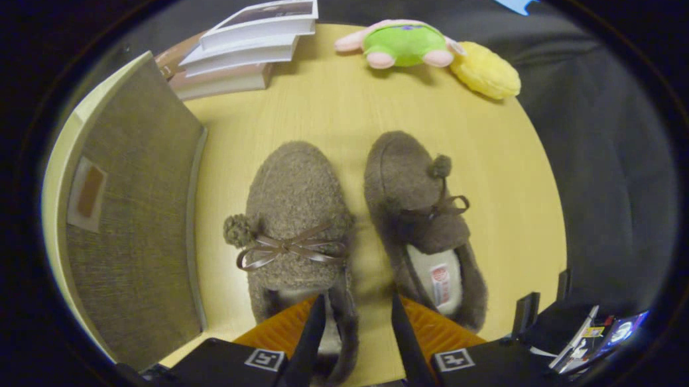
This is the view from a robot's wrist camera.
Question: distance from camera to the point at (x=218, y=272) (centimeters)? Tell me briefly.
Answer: It's 18.7 cm away.

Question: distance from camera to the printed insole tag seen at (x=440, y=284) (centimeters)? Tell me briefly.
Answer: It's 15.5 cm away.

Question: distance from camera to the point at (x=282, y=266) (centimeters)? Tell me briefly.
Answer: It's 12.6 cm away.

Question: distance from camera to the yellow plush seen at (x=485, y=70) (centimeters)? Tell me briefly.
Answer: It's 28.0 cm away.

